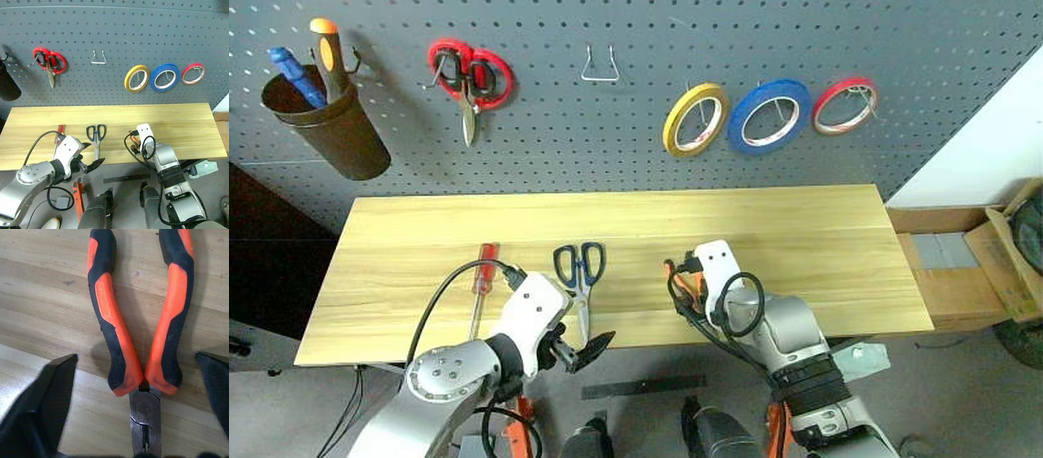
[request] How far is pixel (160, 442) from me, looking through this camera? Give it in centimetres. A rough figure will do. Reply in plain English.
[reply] 10cm.
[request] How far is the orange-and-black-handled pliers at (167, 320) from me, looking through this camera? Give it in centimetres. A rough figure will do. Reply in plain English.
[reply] 10cm.
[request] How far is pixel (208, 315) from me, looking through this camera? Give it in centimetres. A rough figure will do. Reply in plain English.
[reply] 11cm.
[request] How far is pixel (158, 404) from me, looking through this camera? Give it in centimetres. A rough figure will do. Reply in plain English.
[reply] 10cm.
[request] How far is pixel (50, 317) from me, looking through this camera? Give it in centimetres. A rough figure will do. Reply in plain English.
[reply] 12cm.
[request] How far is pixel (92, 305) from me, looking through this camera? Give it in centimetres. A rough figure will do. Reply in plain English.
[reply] 12cm.
